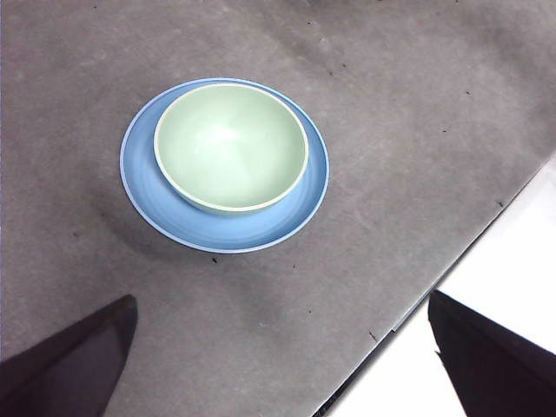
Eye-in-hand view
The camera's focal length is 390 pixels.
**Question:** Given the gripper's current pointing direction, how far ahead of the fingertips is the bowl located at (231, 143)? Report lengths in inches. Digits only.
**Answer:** 12.1

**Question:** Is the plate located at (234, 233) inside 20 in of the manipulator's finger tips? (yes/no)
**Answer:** Yes

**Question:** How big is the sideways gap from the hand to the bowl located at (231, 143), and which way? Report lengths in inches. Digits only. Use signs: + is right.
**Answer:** -2.2

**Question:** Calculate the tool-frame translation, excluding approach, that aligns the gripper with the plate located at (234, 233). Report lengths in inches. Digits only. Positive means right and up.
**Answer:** -1.9, -3.1

